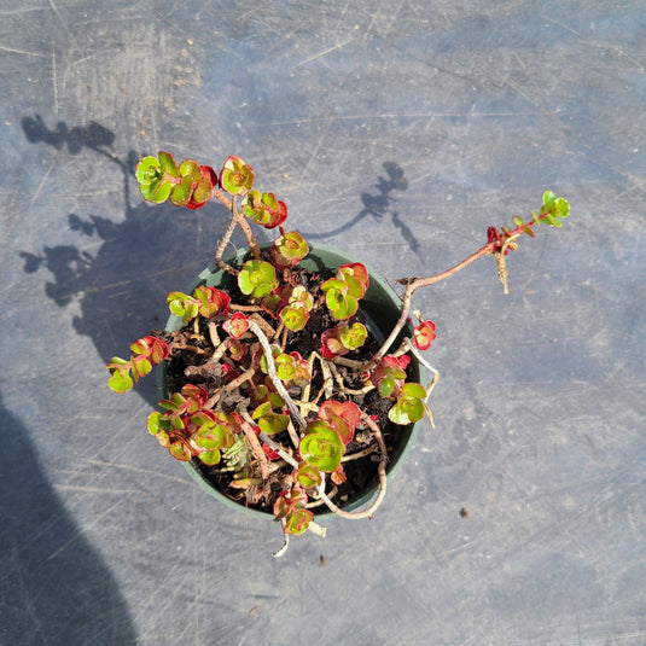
Operator: Distance between the plastic nursery pot located at x=379, y=329 and the succulent plant located at x=284, y=358 please
Use a full sentence.
Robot: The Euclidean distance from the plastic nursery pot located at x=379, y=329 to the succulent plant located at x=284, y=358 measures 3.2 in.
Operator: The plastic nursery pot located at x=379, y=329 and the green leafy shoot located at x=198, y=303: which of them is farther from the lens? Use a full sentence.
Robot: Between the plastic nursery pot located at x=379, y=329 and the green leafy shoot located at x=198, y=303, the more distant from the lens is the plastic nursery pot.
Operator: Can you tell if the trailing stem located at x=418, y=283 is more than 5.8 in away from the camera?
Robot: yes
Operator: how far apart the trailing stem located at x=418, y=283 and the green leafy shoot located at x=198, y=303
Use a full sentence.
Robot: Measured in 3D, the distance from the trailing stem located at x=418, y=283 to the green leafy shoot located at x=198, y=303 is 3.2 in.
Operator: Which is nearer to us in this shot, the spot at x=558, y=93 or the succulent plant located at x=284, y=358? Use a full sentence.
Robot: Of the two, the spot at x=558, y=93 and the succulent plant located at x=284, y=358, the one nearest the camera is the succulent plant located at x=284, y=358.
Operator: Can you tell how far the spot at x=353, y=277 is from the camera? Use a full sentence.
Robot: Along the camera's viewing axis, the spot at x=353, y=277 is 12.2 in out.
Operator: Judge whether the spot at x=81, y=254 lies more than 40 in away from the camera.
Robot: no
